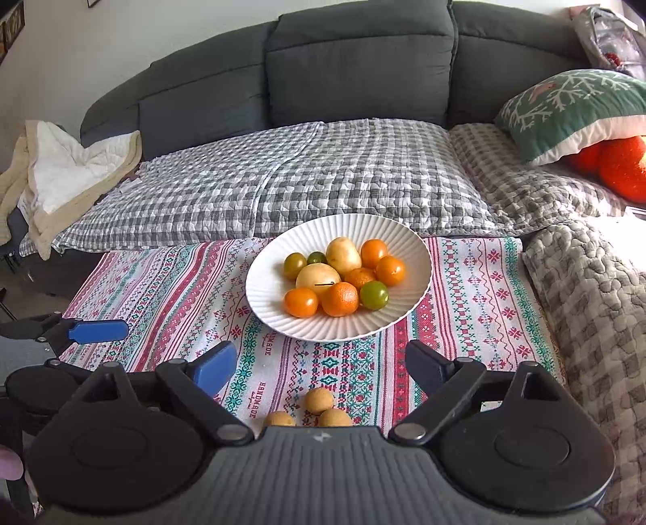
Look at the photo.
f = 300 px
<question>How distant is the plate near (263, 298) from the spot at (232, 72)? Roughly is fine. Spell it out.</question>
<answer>ninety centimetres</answer>
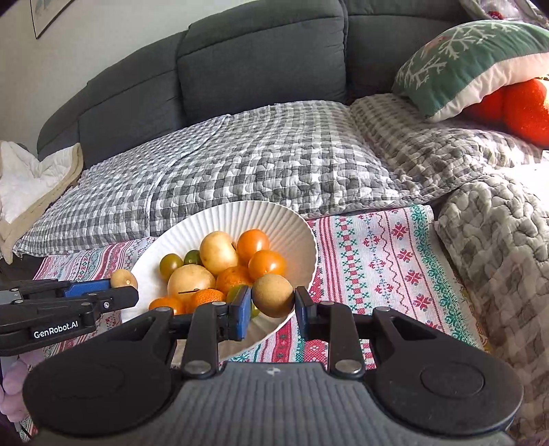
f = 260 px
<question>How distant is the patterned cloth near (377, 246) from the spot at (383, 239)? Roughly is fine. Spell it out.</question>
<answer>one centimetre</answer>
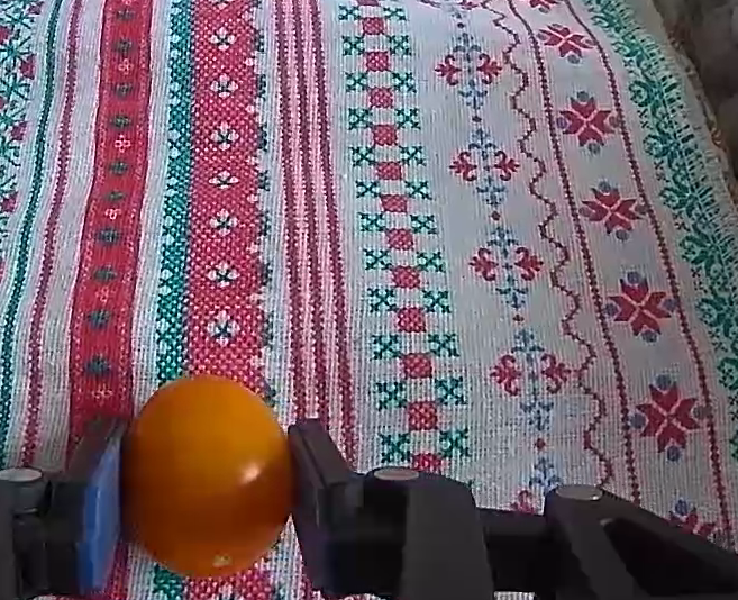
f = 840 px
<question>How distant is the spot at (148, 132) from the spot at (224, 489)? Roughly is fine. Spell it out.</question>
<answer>eleven centimetres</answer>
